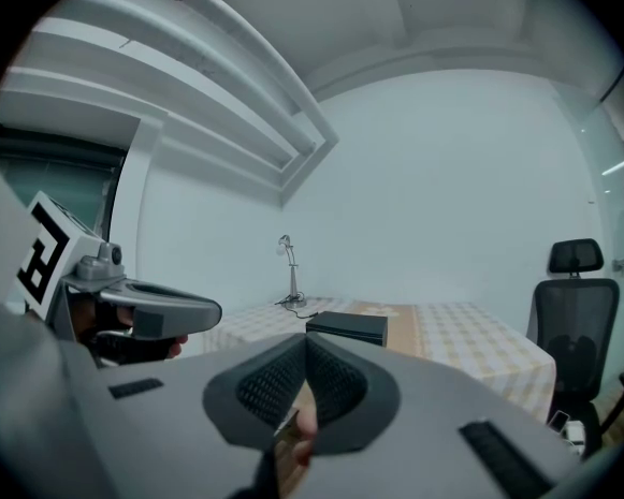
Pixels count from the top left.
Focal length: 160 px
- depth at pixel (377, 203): 90.7 cm.
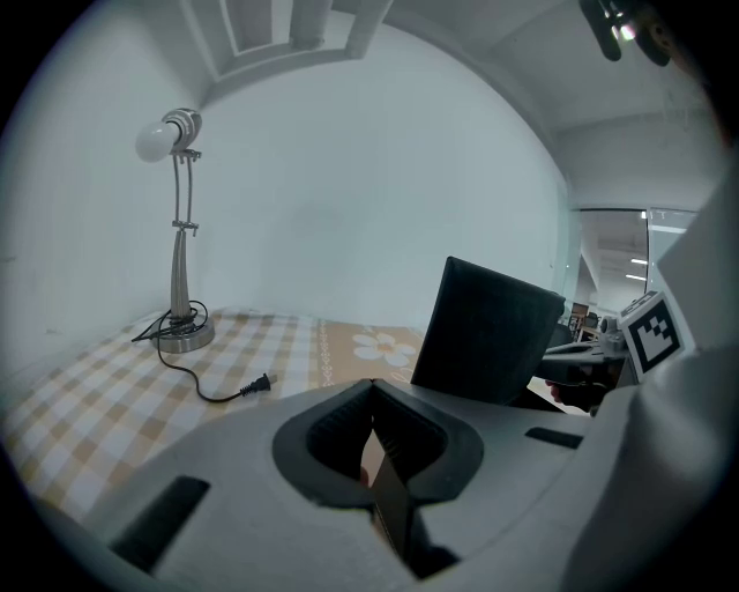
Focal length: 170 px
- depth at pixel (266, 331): 40.9 cm.
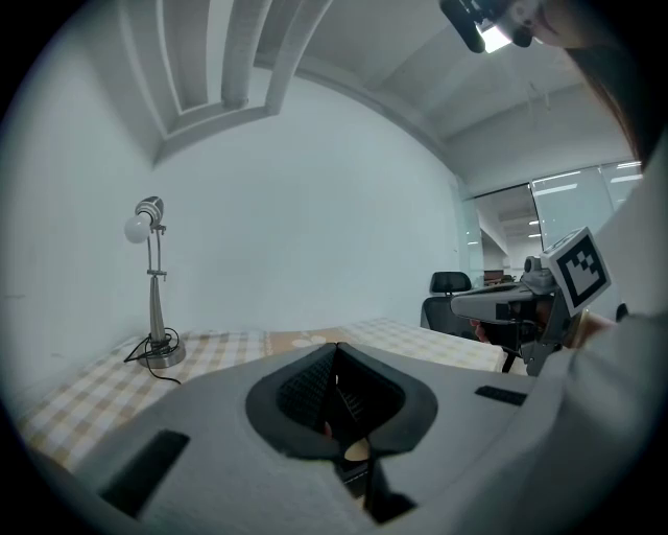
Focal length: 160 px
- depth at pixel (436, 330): 101.7 cm.
